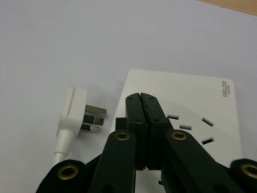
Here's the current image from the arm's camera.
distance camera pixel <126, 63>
19.2 cm

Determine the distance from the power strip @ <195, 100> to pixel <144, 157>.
7.2 cm

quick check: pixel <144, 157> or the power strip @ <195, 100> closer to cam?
pixel <144, 157>

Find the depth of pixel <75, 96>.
13.2 cm

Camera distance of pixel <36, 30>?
24.9 cm

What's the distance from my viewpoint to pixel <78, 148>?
14.4 cm

